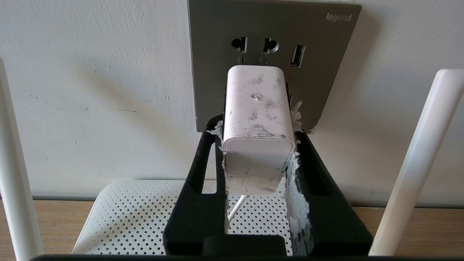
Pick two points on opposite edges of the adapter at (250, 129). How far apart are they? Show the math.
True span ≈ 2.9 cm
Endpoints: (222, 133), (291, 125)
Apparent span = √((291 - 222)² + (133 - 125)²) = 69 px
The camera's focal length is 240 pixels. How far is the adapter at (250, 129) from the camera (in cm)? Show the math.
Distance = focal length · true span / apparent span = 240 · 2.9 / 69 = 10.1 cm
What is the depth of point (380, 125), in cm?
17.8
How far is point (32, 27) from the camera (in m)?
0.134
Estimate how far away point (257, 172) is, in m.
0.109
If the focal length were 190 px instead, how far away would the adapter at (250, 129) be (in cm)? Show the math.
Distance = focal length · true span / apparent span = 190 · 2.9 / 69 = 8.0 cm
